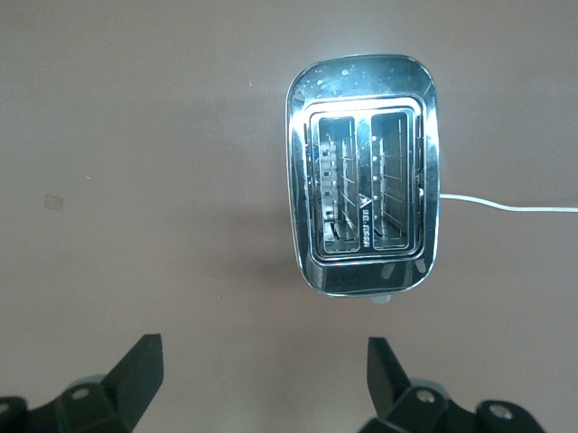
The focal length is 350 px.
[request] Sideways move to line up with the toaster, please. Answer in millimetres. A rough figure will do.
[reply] 87 millimetres right, more or less.
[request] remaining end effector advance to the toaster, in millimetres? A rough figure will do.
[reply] 208 millimetres ahead.
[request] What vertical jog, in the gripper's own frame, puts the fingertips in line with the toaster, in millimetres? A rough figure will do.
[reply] Around 84 millimetres up, I think.
